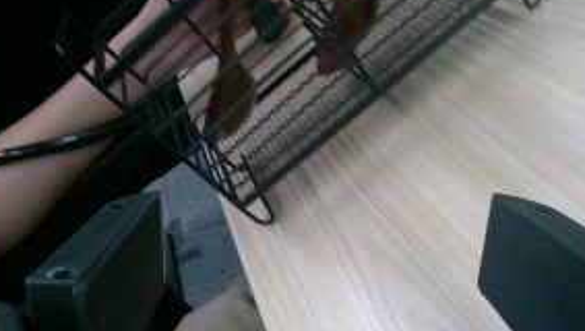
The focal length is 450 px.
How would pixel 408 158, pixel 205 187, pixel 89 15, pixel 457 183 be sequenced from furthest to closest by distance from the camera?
pixel 205 187, pixel 89 15, pixel 408 158, pixel 457 183

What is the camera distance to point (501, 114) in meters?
0.226

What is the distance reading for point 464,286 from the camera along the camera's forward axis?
0.612ft

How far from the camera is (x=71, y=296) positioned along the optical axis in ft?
0.203

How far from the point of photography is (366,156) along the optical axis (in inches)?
10.34

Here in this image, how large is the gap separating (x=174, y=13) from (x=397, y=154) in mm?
137

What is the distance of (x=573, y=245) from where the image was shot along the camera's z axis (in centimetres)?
7.5

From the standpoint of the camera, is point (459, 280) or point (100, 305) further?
point (459, 280)

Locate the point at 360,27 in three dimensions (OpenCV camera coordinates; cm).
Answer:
(3.8, -7.7, 25.5)

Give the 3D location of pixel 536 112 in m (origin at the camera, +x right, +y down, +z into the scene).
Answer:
(0.115, -0.025, 0.215)

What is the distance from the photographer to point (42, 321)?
63mm

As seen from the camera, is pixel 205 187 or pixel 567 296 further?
pixel 205 187

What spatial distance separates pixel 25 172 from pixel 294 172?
0.740 feet

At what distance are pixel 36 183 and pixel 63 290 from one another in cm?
34.6

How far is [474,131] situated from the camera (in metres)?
0.230

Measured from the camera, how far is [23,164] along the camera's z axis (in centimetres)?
35.4

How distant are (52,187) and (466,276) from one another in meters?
0.326

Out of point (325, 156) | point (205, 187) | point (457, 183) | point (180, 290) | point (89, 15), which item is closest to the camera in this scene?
point (457, 183)

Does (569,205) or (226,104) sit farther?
(226,104)

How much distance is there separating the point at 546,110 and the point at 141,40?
0.603ft

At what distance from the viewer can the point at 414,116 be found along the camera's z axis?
0.850 ft

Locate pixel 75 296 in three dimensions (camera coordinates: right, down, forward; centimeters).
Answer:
(-3.1, 1.9, 6.2)

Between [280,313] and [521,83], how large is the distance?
169 mm
